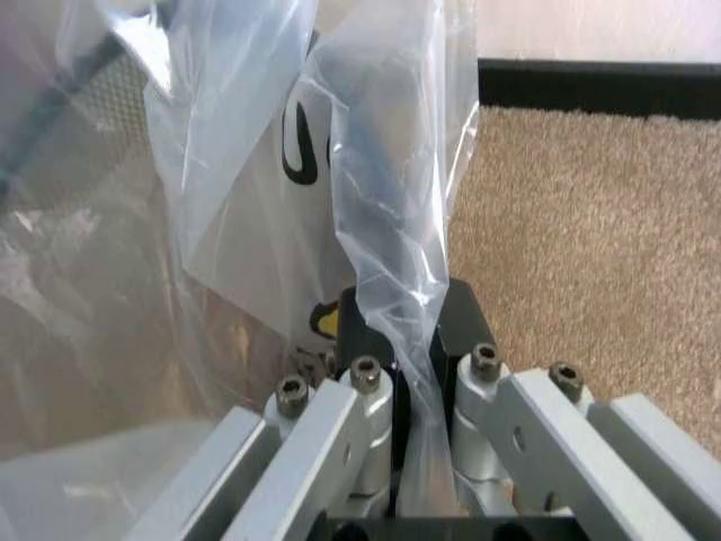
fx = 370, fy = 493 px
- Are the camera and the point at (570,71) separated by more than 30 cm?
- Yep.
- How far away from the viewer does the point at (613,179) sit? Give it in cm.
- 38.2 cm.
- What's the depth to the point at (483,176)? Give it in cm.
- 42.9 cm.
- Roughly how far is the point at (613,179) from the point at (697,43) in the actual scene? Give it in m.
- 0.106 m.
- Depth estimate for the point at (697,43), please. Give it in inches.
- 13.1 in.
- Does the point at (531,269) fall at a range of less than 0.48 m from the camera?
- Yep.
